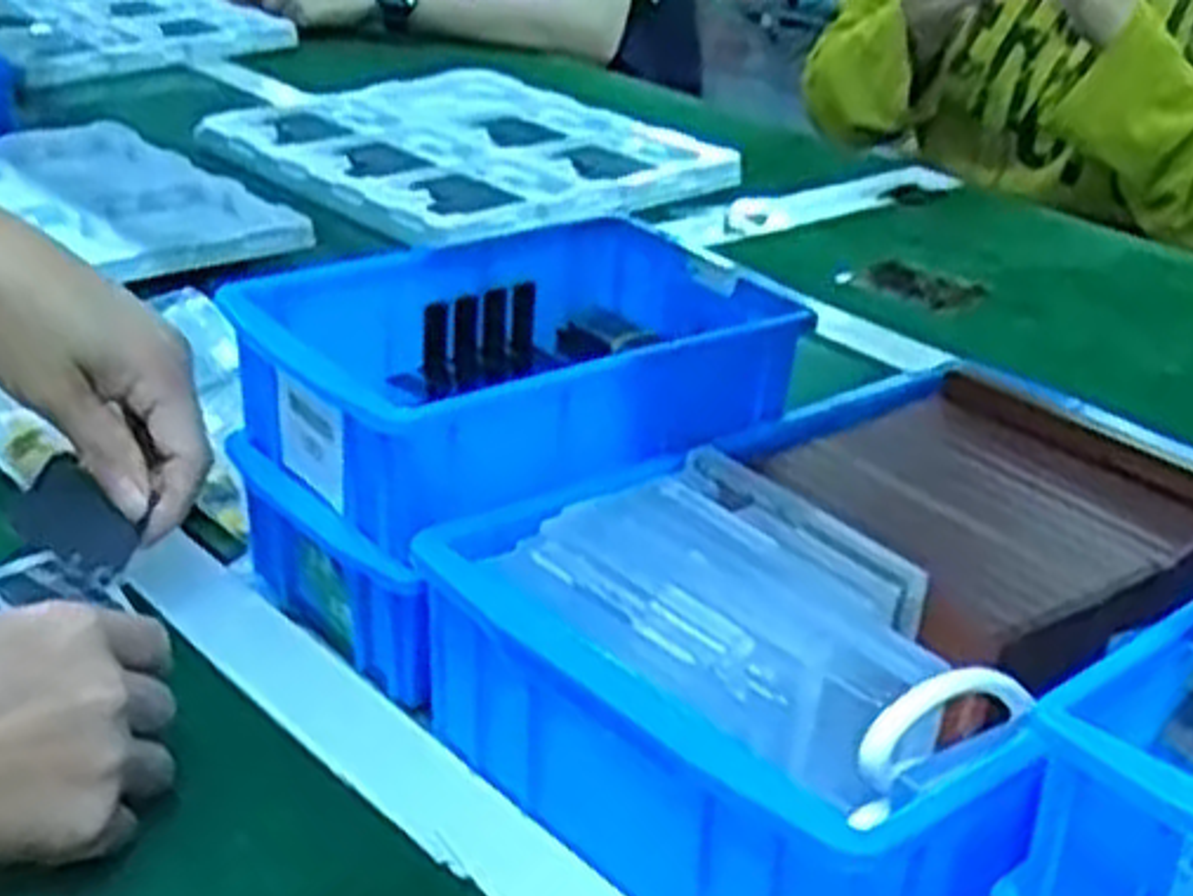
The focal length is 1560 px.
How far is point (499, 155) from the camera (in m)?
1.157
